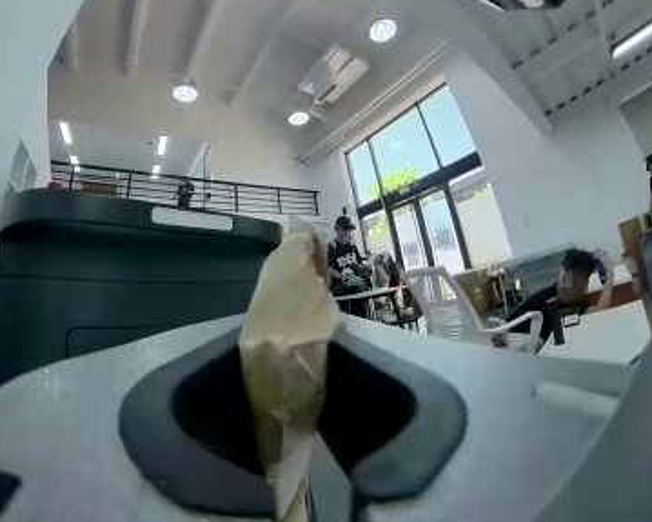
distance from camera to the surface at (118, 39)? 3.07 metres.
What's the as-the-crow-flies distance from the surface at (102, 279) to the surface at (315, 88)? 5.63 metres.
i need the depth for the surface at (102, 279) 0.30 metres.
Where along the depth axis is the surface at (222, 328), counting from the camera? 0.10 metres.
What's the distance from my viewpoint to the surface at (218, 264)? 0.45 metres.
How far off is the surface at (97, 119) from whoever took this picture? 3.60 metres.
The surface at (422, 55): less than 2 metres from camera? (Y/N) N.
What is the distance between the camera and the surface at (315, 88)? 4.74 metres.
